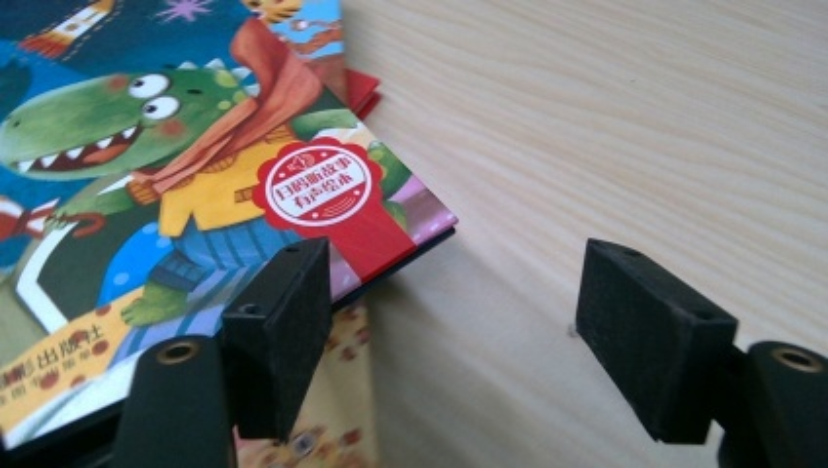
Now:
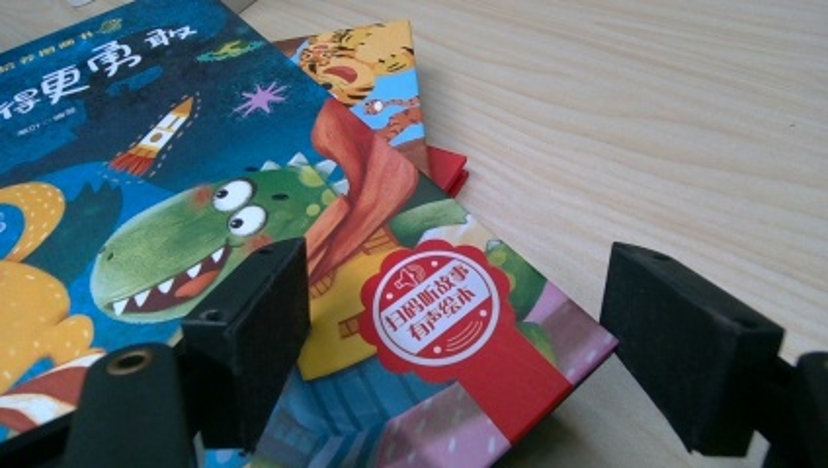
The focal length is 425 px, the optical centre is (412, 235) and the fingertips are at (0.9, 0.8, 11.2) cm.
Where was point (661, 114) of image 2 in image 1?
[541, 63]
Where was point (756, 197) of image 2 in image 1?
[601, 128]
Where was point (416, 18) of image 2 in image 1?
out of view
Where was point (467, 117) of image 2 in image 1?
[383, 52]
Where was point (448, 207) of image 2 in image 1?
[343, 114]
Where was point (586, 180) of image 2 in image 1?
[478, 108]
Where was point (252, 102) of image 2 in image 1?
[176, 9]
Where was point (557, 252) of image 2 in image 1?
[448, 159]
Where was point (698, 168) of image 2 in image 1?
[563, 105]
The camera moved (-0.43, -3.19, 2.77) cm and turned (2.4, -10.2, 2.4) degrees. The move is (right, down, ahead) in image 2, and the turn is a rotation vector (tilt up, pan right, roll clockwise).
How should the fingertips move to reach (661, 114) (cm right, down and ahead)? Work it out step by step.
Match in image 1: (541, 63)
Lens distortion: small
With the camera's turn undone = (541, 63) rotated by (-2.4, 10.2, -2.4) degrees = (619, 65)
Disparity in y = 65 - 114 = -49 px
Pixels from centre = 65 - 235 = -170 px
Depth = (focal length * move down - pixels from centre * move ahead) / disparity = (425 * (-3.19) - (-170) * 2.77) / (-49) = (-1355.75 - (-470.9)) / (-49) = -884.85 / (-49) = 18.1 cm
Right of the camera = (x - centre x) * depth / focal length = (661 - 412) * 18.1 / 425 = 10.6 cm
Down from the camera = (y - centre y) * depth / focal length = (114 - 235) * 18.1 / 425 = -5.2 cm
From the fingertips = (right, down, depth) - fingertips = (10.6, -5.2, 18.1) - (0.9, 0.8, 11.2) = (9.7, -6.0, 6.9) cm
Between the fingers? no
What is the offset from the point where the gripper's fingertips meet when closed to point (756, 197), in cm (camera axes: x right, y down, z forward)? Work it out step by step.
Match in image 1: (601, 128)
Lens distortion: small
With the camera's turn undone = (601, 128) rotated by (-2.4, 10.2, -2.4) degrees = (693, 127)
Disparity in y = 127 - 197 = -70 px
Pixels from centre = 127 - 235 = -108 px
Depth = (focal length * move down - pixels from centre * move ahead) / disparity = (425 * (-3.19) - (-108) * 2.77) / (-70) = (-1355.75 - (-299.16)) / (-70) = -1056.59 / (-70) = 15.1 cm
Right of the camera: about 12.4 cm
Down from the camera: about -1.4 cm
From the fingertips = (right, down, depth) - fingertips = (12.4, -1.4, 15.1) - (0.9, 0.8, 11.2) = (11.5, -2.2, 3.9) cm
Between the fingers? no
